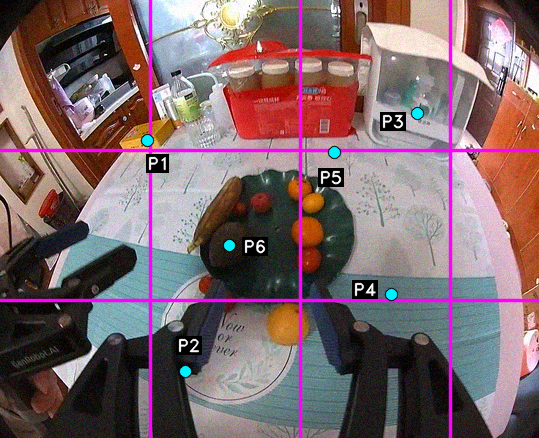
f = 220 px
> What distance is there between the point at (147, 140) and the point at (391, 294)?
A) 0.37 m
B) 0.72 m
B)
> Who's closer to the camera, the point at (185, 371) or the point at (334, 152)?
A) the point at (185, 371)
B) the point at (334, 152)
A)
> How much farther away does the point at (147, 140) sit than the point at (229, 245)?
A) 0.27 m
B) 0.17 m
A)
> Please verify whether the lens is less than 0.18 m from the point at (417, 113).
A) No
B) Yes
A)
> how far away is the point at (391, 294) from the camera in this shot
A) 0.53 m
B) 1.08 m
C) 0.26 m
C)
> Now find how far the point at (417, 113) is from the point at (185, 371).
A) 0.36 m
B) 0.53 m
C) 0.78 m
B)
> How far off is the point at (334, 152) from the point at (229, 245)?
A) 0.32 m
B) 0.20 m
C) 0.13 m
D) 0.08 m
A)
